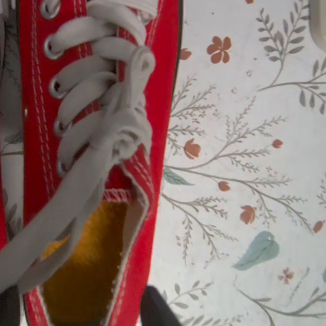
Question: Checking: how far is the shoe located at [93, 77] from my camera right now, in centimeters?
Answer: It's 10.7 centimeters away.

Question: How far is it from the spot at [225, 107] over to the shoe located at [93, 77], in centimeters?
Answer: 11.3 centimeters or so.

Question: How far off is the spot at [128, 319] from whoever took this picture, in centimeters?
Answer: Close to 13.1 centimeters.

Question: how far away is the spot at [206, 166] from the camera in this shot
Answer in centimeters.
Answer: Maybe 20.1 centimeters.

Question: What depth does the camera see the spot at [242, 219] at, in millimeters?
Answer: Depth: 215 millimeters.

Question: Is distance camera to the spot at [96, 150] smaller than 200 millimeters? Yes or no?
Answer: yes

